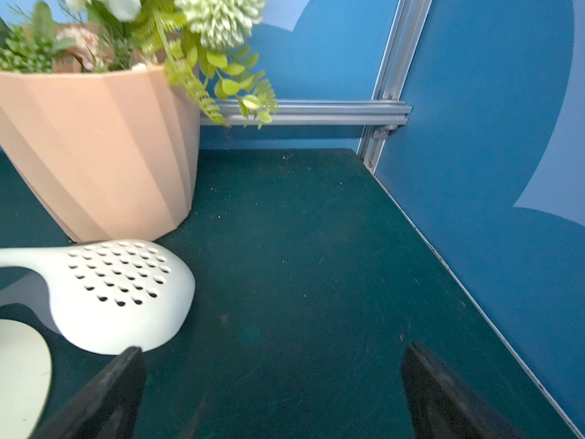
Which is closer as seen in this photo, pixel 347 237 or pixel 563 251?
pixel 563 251

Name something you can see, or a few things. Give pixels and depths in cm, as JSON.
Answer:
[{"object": "flower pot", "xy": [90, 150], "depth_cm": 20.9}, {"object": "white skimmer", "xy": [123, 290], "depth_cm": 20.9}]

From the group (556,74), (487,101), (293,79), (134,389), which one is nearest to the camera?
(134,389)

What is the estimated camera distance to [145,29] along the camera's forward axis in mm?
192

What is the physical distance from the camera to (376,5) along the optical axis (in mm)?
423

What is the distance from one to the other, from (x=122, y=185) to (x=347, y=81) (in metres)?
0.399

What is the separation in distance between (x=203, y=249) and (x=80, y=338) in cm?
14.7

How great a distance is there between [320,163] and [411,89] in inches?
6.82

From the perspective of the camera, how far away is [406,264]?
35.0 centimetres

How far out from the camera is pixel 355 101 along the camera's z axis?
18.59 inches

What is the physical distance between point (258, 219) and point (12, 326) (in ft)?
0.840

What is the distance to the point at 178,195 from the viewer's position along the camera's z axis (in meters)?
0.299

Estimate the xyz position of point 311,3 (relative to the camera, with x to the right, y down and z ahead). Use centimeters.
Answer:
(2.7, -29.6, 40.1)

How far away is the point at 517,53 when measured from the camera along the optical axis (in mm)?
289

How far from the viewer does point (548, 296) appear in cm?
27.9

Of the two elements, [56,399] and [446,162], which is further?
[446,162]

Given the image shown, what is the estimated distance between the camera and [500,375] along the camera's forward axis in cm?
27.3

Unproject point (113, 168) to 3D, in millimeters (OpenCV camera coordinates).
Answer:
(-156, -42, 227)
